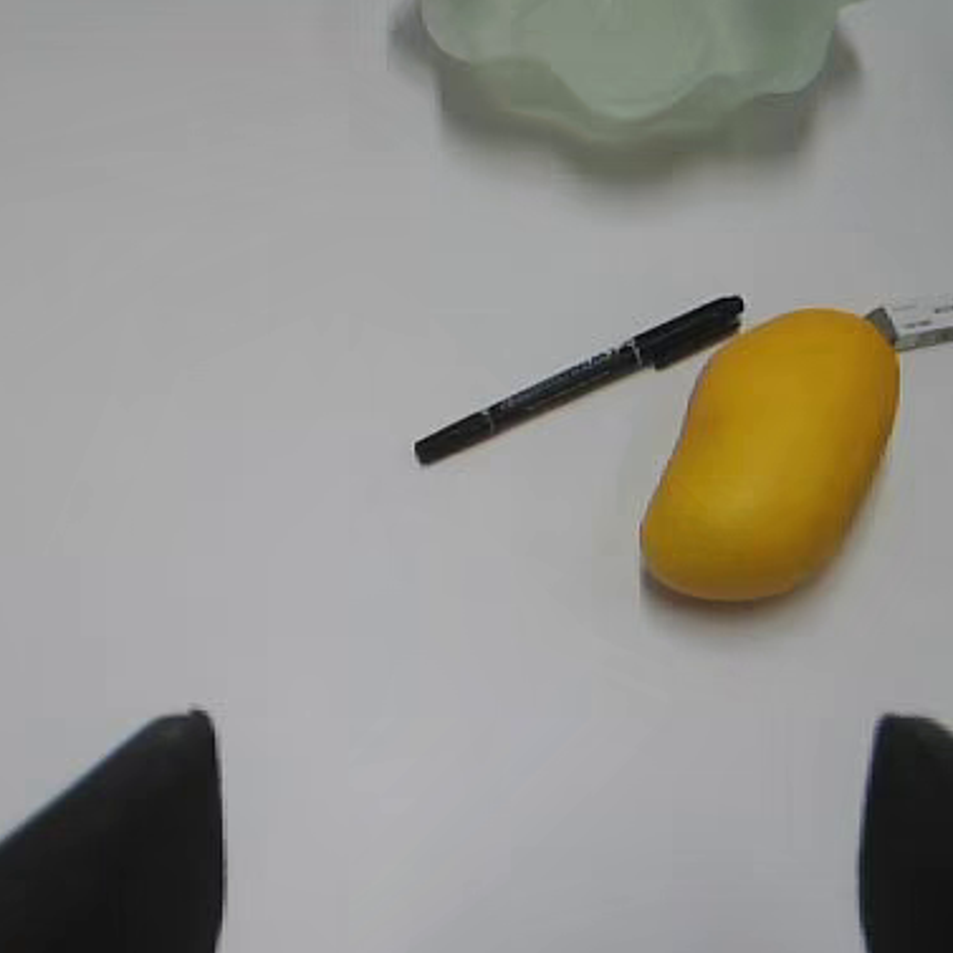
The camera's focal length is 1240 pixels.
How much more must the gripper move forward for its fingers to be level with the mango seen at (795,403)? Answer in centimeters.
25.8
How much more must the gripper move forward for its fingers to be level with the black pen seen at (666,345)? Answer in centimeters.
33.9
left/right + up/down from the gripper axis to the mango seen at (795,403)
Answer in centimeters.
right: 8.1, then down: 4.3
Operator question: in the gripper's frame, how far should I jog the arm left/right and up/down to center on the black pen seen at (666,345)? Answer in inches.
right: 2.0, then down: 1.9
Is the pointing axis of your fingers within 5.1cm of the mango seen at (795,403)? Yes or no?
No
